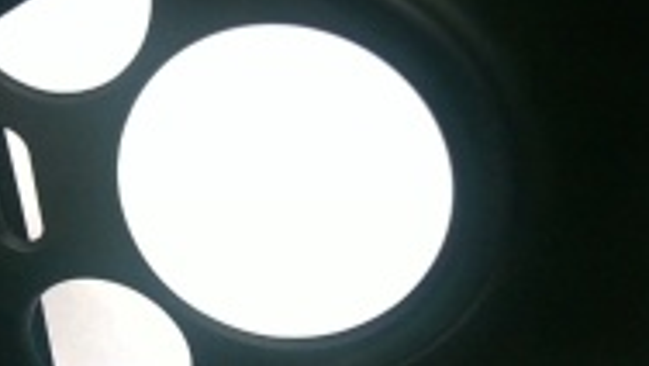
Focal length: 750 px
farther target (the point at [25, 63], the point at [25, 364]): The point at [25, 63]
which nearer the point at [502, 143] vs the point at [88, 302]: The point at [502, 143]
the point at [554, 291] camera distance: 7.5 centimeters
